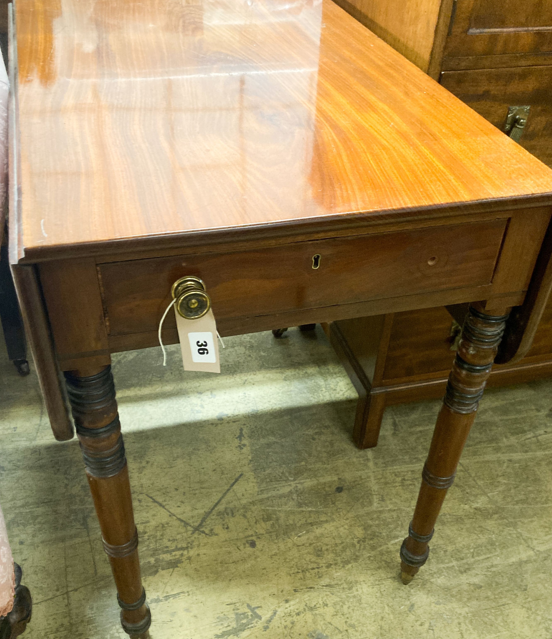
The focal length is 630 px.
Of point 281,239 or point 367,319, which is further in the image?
point 367,319

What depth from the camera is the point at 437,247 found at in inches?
32.5

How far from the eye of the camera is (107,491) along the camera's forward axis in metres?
0.92

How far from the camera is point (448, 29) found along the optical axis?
1.06m

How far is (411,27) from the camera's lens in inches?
45.8

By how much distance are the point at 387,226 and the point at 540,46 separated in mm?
600

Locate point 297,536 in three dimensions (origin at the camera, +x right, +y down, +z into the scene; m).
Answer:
(0.05, 0.46, 1.34)

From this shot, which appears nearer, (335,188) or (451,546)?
(335,188)

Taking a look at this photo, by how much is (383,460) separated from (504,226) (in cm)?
83

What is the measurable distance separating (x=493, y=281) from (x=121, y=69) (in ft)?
2.34

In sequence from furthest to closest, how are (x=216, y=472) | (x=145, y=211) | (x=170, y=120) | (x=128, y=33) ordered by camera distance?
1. (x=216, y=472)
2. (x=128, y=33)
3. (x=170, y=120)
4. (x=145, y=211)

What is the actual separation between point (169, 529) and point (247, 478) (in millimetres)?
213

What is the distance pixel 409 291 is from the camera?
0.85 m

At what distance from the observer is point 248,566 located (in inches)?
50.6

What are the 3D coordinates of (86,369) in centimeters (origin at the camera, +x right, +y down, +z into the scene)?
(-24, 6, 79)

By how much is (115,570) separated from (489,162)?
0.85 m

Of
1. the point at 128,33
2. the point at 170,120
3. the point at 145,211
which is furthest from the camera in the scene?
the point at 128,33

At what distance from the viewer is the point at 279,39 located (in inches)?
48.6

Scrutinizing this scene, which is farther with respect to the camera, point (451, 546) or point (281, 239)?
point (451, 546)

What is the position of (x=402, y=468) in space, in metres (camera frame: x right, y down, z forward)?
(0.30, 0.36, 1.50)

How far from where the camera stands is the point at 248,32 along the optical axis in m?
1.27

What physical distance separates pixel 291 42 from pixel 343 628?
1.12m

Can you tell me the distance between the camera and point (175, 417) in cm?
161
